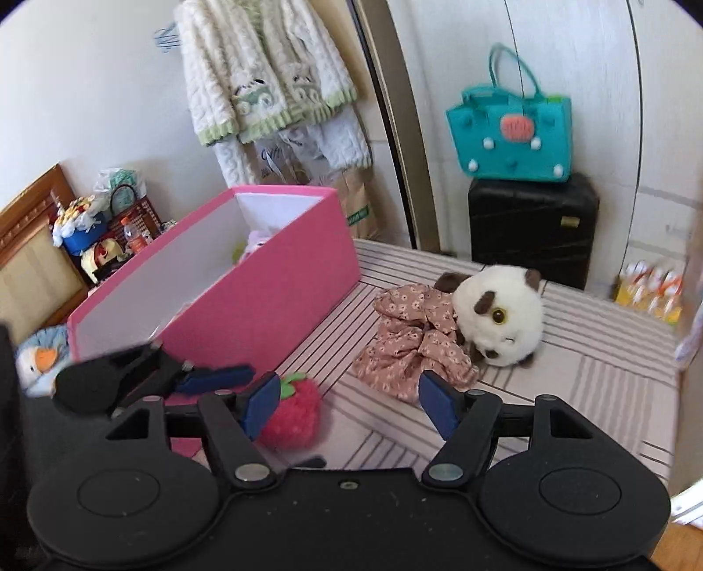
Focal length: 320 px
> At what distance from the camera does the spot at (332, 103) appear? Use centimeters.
Around 99cm.
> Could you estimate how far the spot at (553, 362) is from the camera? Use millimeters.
Depth: 227mm.
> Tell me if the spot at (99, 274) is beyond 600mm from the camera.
yes
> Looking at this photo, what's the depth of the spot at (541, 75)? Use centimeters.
It's about 60cm away.
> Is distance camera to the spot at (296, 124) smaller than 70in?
yes
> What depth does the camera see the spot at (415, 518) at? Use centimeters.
Depth: 4cm.
